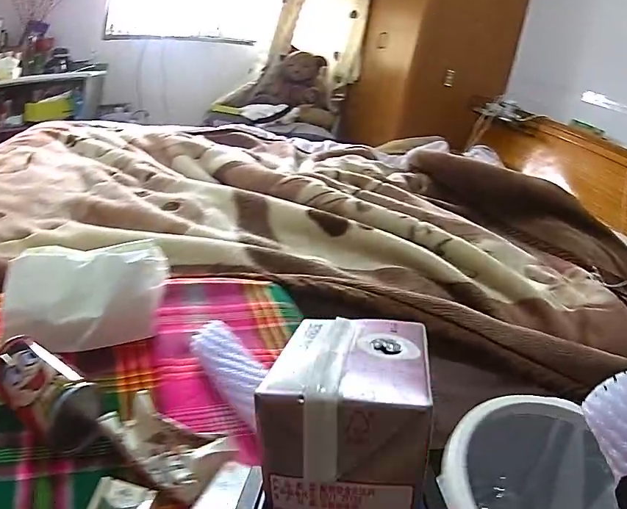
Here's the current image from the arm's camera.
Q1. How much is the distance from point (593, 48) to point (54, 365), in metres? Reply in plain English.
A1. About 2.094 m, straight-line.

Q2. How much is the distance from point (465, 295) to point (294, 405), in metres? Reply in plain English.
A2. About 0.661 m, straight-line.

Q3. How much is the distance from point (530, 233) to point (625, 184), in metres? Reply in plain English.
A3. About 0.570 m, straight-line.

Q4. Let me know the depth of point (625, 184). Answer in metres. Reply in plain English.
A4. That's 1.274 m.

